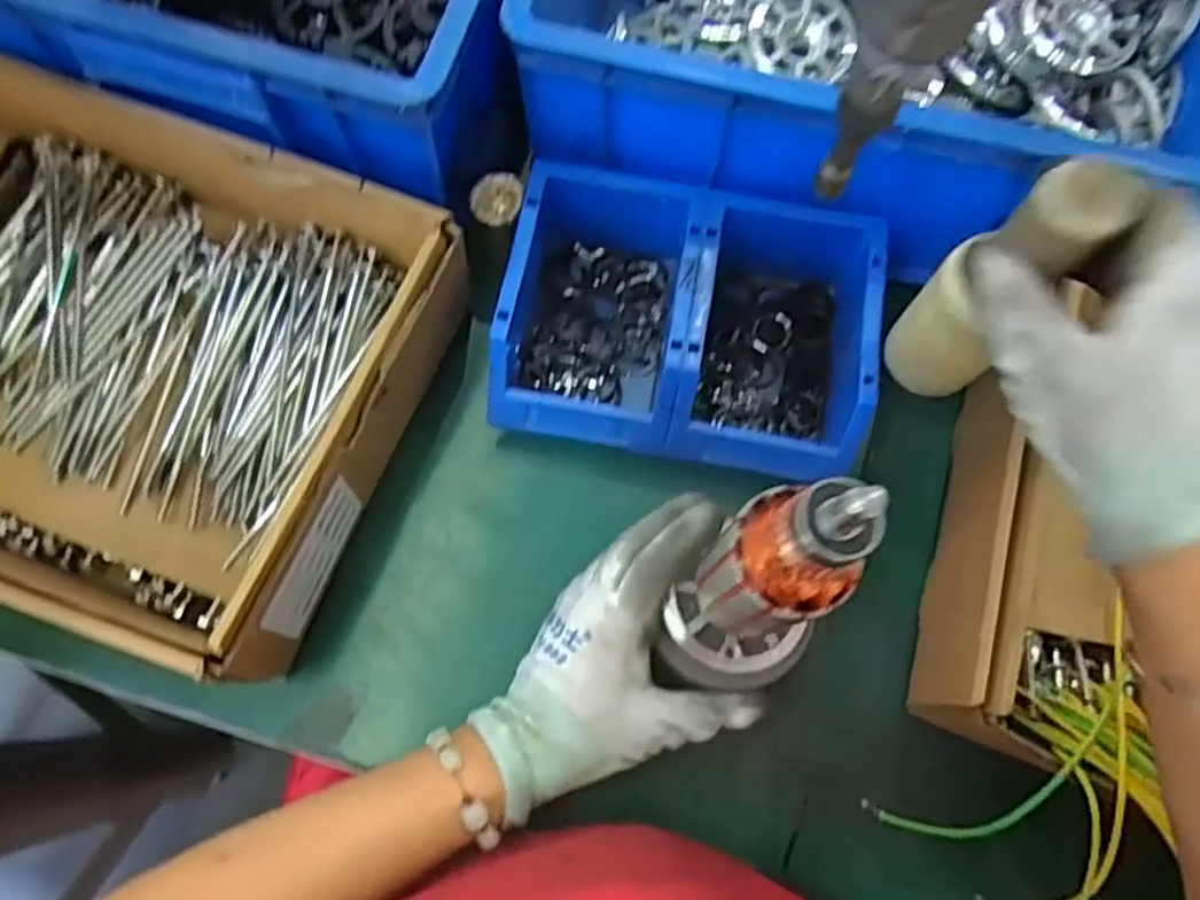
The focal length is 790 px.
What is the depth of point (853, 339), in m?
0.439
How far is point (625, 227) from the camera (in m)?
0.443
